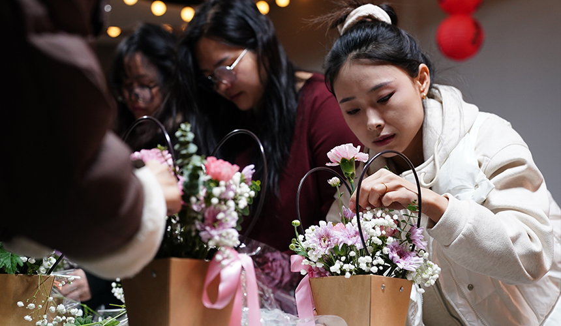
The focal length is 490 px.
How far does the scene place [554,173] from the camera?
1882mm

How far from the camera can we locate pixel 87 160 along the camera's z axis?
619mm

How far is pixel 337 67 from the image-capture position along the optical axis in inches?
54.2

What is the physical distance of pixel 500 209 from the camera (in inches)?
47.6

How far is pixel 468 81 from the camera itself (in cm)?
218

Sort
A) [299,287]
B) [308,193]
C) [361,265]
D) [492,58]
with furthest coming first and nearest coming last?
[492,58] → [308,193] → [299,287] → [361,265]

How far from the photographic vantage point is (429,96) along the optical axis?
148cm

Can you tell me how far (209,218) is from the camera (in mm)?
836

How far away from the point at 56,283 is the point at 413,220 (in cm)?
85

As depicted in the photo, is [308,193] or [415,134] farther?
[308,193]

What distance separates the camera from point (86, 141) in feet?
1.99

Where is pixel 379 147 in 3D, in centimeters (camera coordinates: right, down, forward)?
(26, -4, 132)

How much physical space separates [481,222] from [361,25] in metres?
0.67

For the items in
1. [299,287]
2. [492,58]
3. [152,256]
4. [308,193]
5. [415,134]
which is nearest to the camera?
[152,256]

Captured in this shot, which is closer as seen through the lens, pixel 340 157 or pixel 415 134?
pixel 340 157

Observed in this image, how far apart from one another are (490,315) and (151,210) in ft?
3.12

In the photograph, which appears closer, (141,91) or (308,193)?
(308,193)

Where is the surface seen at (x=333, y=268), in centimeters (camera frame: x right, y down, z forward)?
(10, 20, 95)

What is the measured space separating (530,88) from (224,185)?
158 centimetres

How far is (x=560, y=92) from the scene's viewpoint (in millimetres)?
1849

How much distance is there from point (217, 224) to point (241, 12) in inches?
47.6

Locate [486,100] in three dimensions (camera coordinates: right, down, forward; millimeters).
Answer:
(886, -267, 2117)

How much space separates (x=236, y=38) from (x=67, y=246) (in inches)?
50.8
